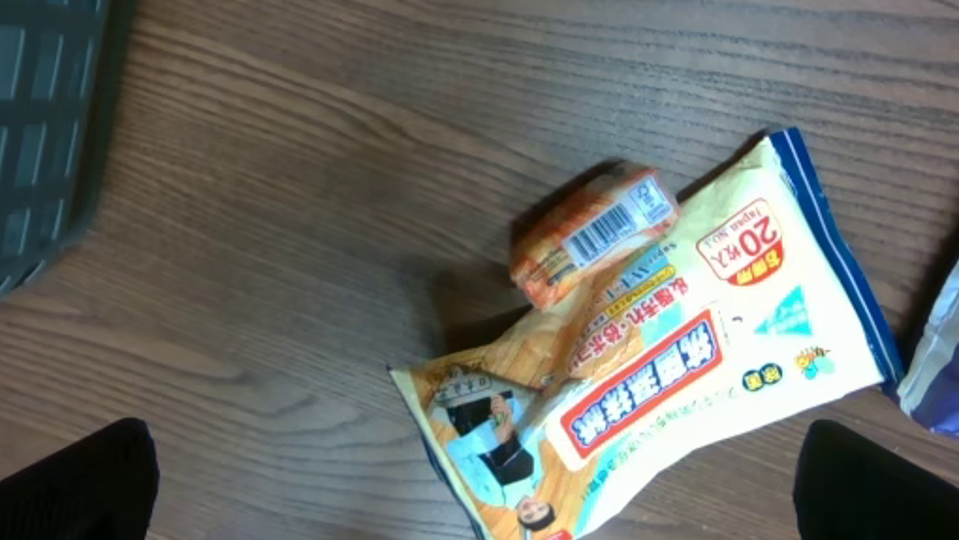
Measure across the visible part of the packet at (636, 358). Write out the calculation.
Physical span ≈ 21.8 cm
Edge pixels: (434, 462), (847, 250)
Span in pixels = sqrt((847 - 434)^2 + (462 - 250)^2) = 464 px
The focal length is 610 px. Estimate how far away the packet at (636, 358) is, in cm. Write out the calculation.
Distance from the camera = focal length * physical span / span in pixels = 610 * 21.8 / 464 = 28.7 cm
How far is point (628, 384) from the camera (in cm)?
27.7
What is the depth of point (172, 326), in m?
0.332
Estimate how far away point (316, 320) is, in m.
0.325
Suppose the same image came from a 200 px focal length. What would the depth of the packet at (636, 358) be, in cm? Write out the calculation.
Distance from the camera = focal length * physical span / span in pixels = 200 * 21.8 / 464 = 9.4 cm
